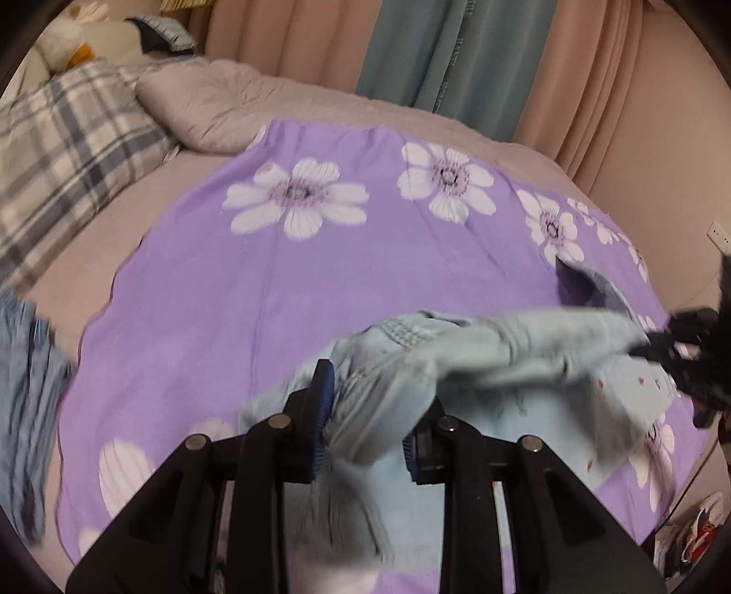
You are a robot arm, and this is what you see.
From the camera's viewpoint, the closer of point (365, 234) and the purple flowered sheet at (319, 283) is the purple flowered sheet at (319, 283).
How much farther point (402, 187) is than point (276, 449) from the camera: 45.6 cm.
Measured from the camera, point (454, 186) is 53.5 cm away.
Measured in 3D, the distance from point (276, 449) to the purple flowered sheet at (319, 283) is 24.0 cm.
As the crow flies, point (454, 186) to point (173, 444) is 61.0 cm.
